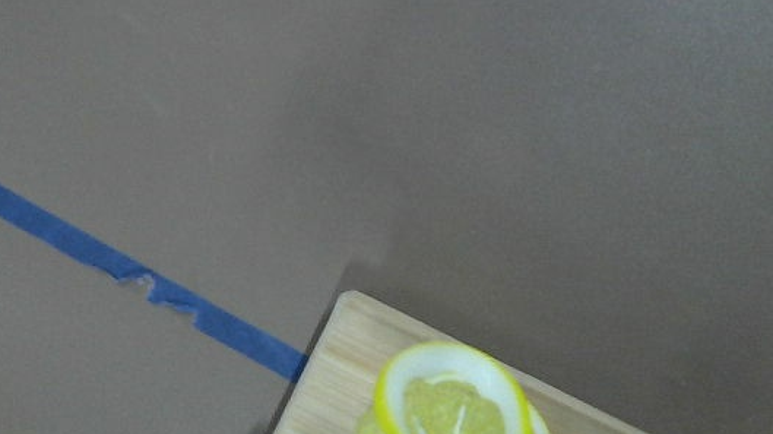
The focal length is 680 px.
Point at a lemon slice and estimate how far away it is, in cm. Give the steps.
Pixel: (450, 423)
Opposite edges: (360, 420), (541, 420)
Size in pixels = 541 - 360 = 181 px
Physical size ≈ 4.7 cm
Depth = focal length · physical size / size in pixels = 680 · 4.7 / 181 = 17.7 cm
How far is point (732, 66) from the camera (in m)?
0.25
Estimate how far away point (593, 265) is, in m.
0.24
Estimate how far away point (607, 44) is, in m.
0.25
